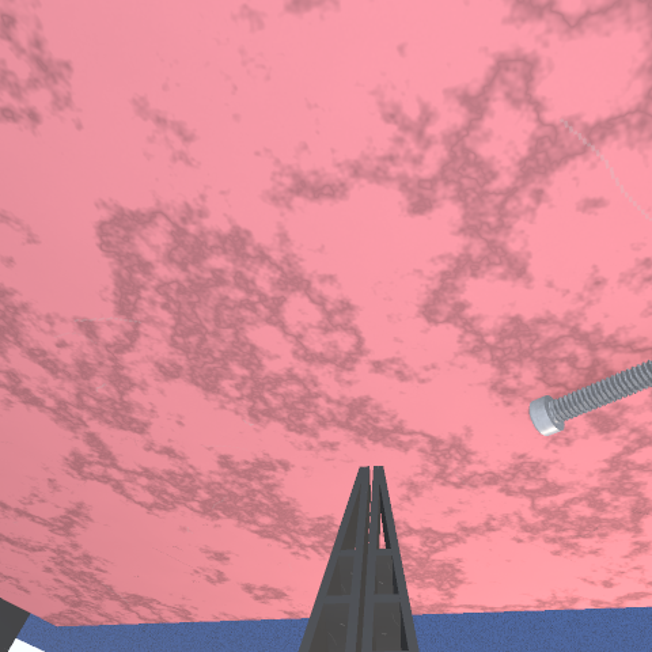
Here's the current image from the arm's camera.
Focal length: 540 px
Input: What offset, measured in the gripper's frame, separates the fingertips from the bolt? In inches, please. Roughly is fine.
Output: 3 inches to the right, 0 inches up and 1 inch forward
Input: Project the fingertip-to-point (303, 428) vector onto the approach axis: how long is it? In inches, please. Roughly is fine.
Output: approximately 3 inches
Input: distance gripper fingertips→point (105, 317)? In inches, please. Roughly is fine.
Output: approximately 4 inches
